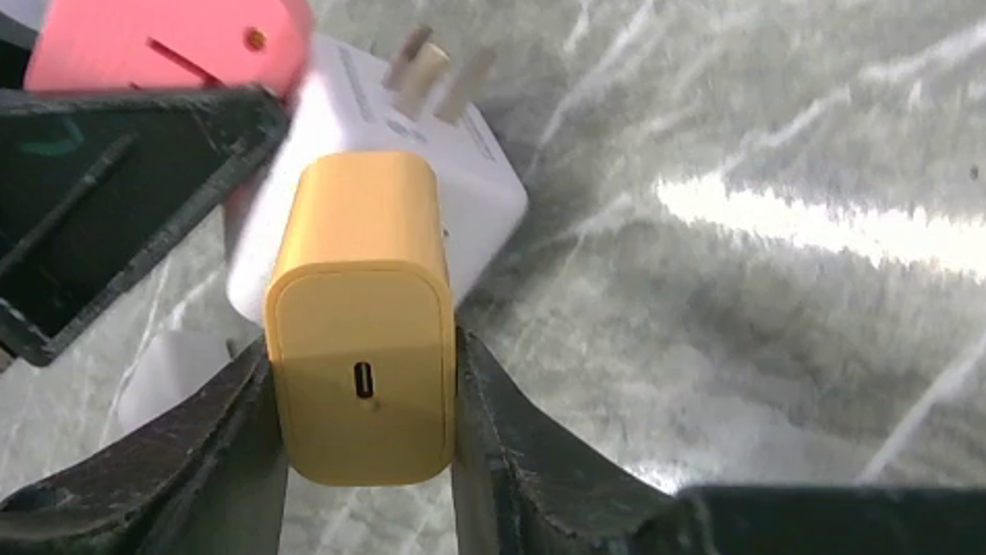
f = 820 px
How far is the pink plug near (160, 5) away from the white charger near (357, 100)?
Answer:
0.050 m
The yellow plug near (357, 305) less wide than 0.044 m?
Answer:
yes
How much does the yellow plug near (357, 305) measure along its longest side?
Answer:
0.056 m
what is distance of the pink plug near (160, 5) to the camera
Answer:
0.186 m
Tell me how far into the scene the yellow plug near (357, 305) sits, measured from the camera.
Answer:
0.117 m
